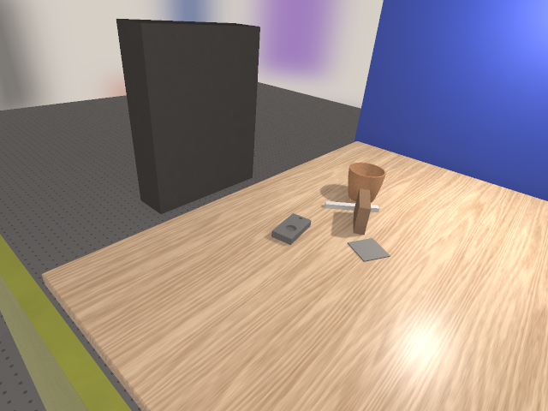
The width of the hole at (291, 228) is 26 mm.
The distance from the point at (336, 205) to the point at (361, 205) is 126 mm.
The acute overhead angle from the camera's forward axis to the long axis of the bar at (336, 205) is 89°.
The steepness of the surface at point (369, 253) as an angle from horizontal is 0°.
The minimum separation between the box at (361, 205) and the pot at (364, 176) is 48 mm.
